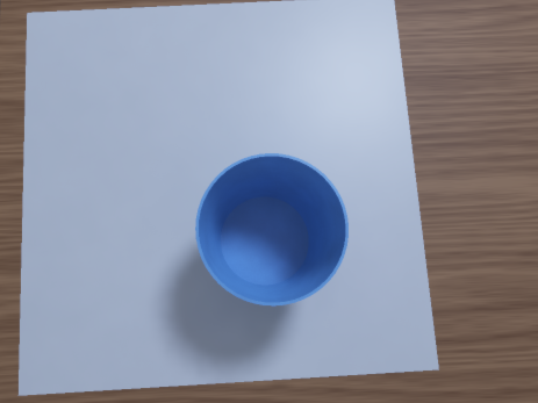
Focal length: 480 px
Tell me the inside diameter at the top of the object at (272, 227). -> roughly 9.0 centimeters
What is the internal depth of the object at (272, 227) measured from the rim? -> roughly 8.7 centimeters
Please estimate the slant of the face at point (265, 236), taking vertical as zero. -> roughly 90 degrees
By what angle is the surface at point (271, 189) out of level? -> roughly 83 degrees
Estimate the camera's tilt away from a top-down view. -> roughly 10 degrees
